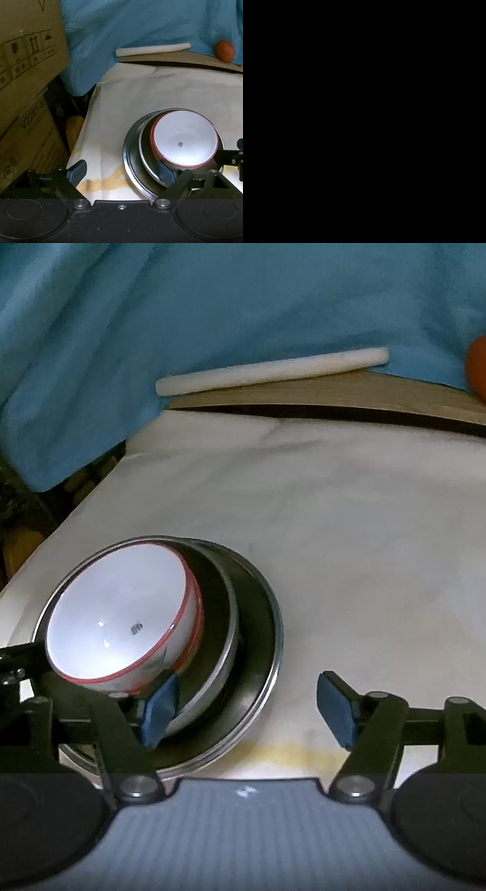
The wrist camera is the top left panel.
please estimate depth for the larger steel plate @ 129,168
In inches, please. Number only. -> 7.3
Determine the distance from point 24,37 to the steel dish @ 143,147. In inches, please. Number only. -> 6.9
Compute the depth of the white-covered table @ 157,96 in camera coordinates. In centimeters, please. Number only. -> 30.8
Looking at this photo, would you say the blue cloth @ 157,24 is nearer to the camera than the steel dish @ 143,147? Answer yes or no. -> No
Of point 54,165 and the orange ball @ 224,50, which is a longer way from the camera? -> orange ball @ 224,50
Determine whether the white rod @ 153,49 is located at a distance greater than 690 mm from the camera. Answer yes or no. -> No
